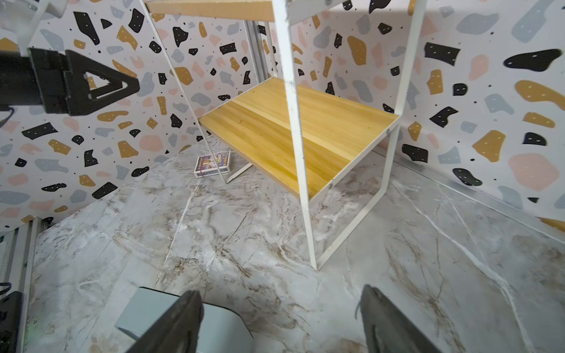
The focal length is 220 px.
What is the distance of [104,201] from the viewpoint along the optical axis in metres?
0.562

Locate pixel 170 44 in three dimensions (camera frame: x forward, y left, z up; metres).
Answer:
(0.584, 0.300, 0.328)

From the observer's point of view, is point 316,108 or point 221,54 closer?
point 316,108

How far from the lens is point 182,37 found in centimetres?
59.3

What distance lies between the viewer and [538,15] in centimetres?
26.9

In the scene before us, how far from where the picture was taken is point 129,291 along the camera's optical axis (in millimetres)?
388

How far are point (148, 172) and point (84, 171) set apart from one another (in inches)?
6.16

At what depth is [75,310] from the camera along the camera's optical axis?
1.253ft

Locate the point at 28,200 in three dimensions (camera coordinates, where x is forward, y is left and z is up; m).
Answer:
(0.540, 0.623, -0.054)

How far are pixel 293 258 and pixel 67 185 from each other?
2.043ft

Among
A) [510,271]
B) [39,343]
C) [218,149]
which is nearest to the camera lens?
[510,271]

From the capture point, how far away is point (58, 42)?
0.464 meters

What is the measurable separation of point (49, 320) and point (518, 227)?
0.784 metres

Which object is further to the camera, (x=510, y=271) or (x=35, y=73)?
(x=510, y=271)

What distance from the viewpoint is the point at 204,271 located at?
39.1 cm

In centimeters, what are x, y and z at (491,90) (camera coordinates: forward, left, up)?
(33.9, -32.1, 12.4)

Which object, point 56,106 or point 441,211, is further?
point 441,211

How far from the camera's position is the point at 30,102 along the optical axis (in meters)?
0.257

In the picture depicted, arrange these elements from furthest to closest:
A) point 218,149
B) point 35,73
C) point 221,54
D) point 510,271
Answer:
point 221,54 > point 218,149 > point 510,271 > point 35,73

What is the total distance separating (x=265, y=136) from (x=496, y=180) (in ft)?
1.364

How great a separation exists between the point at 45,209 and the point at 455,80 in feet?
3.117

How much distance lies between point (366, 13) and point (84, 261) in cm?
72.0

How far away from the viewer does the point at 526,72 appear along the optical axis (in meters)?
0.300
